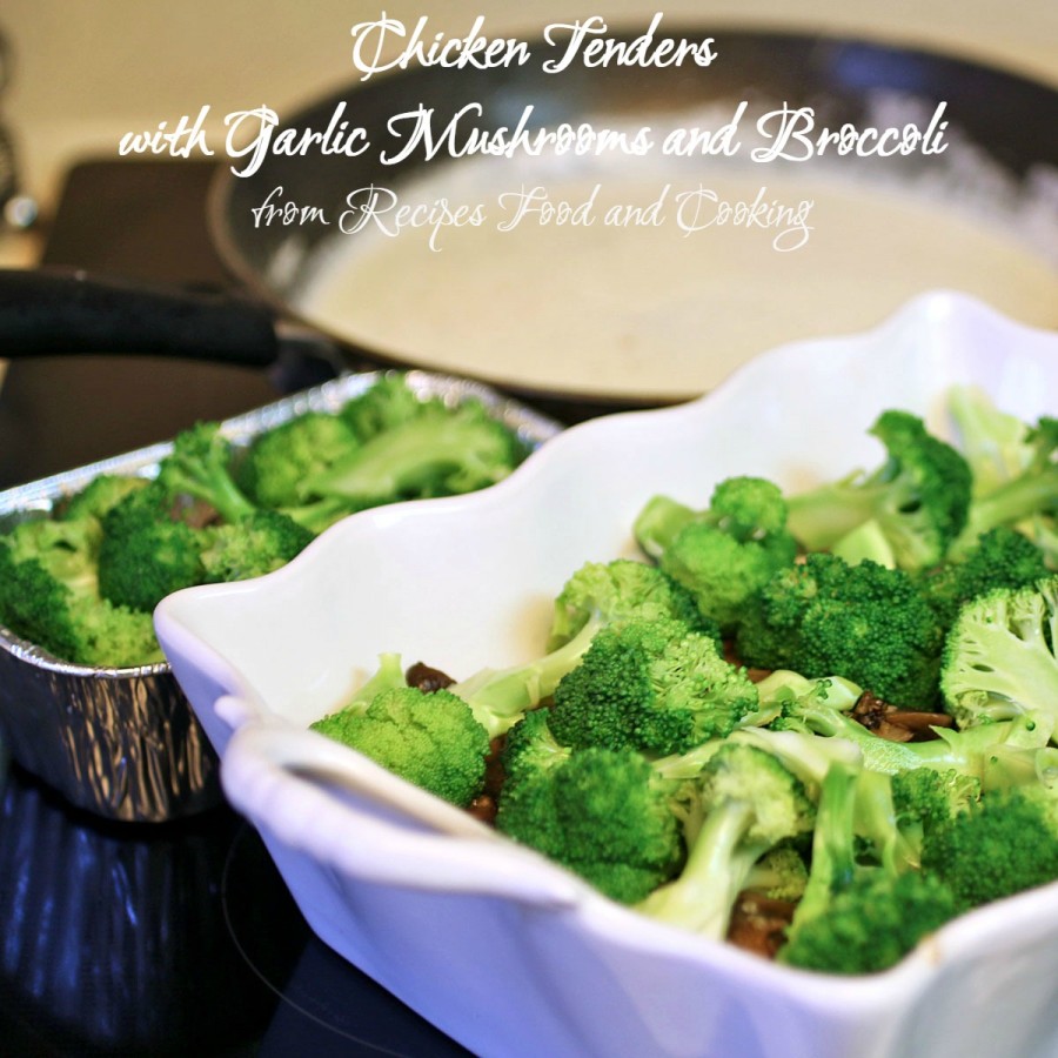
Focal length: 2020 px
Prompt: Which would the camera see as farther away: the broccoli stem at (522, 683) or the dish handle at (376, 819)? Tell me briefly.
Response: Looks like the broccoli stem.

